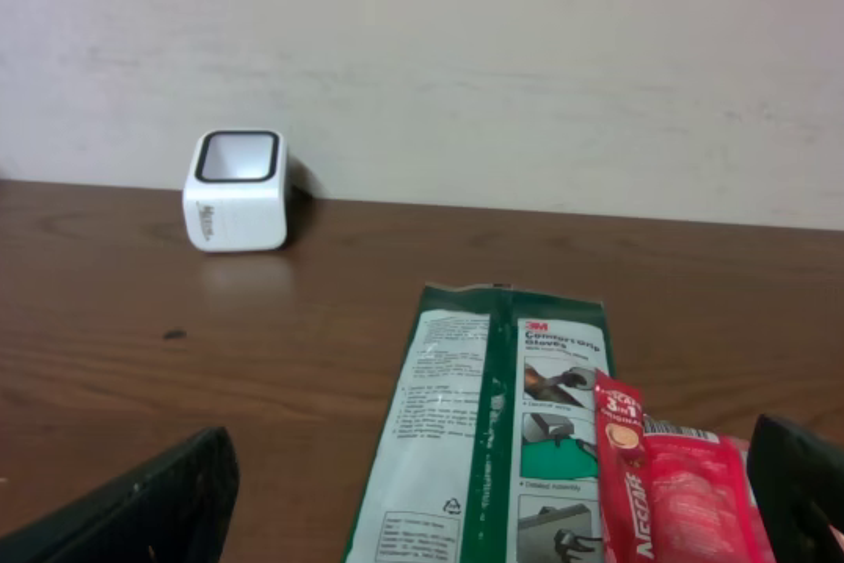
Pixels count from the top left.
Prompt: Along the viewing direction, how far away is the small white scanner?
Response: The depth is 45.4 cm.

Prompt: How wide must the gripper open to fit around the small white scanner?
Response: My estimate is 9.0 cm.

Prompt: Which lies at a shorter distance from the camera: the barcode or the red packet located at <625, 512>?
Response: The red packet is the nearer one.

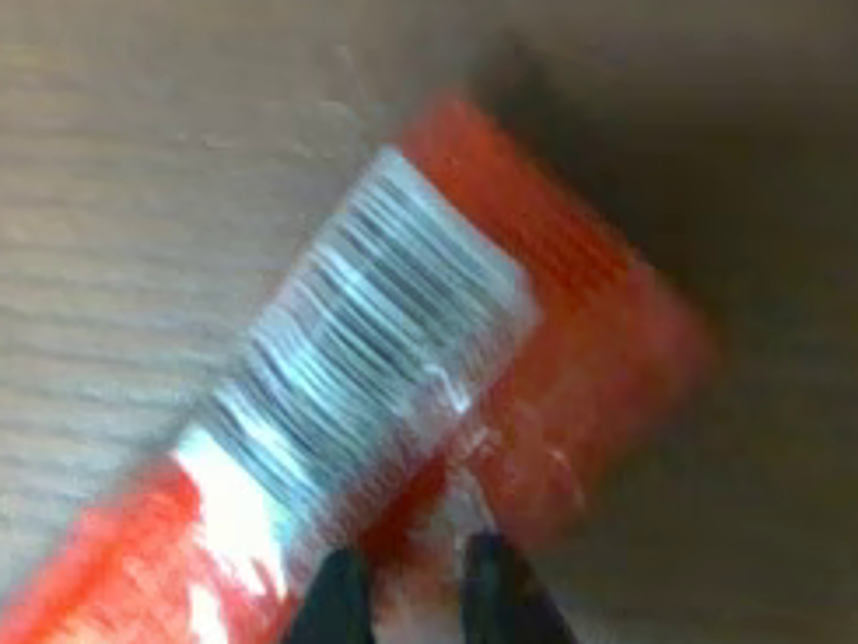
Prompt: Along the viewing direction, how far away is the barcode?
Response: The depth is 10.3 cm.

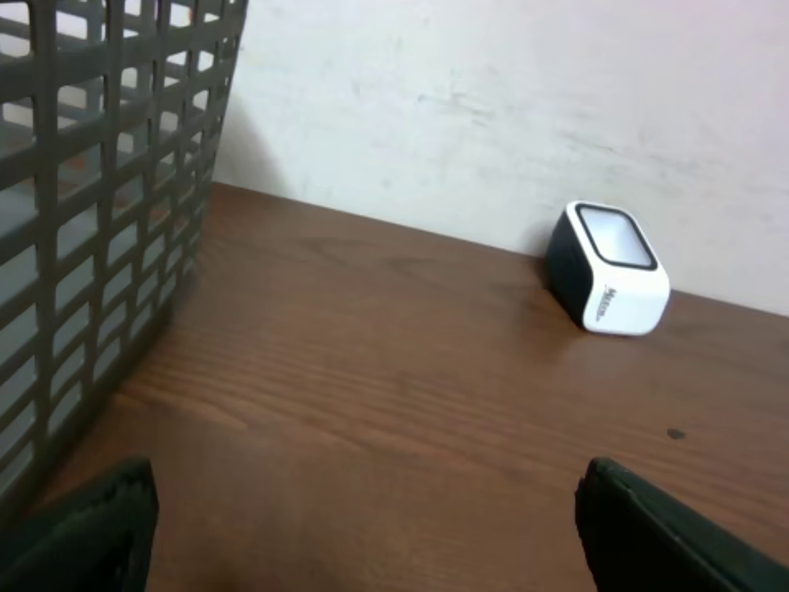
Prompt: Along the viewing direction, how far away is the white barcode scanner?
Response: The depth is 48.4 cm.

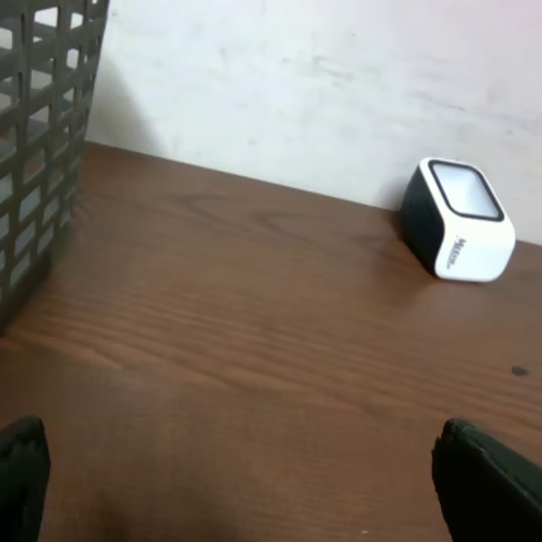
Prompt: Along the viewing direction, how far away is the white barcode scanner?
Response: The depth is 47.9 cm.

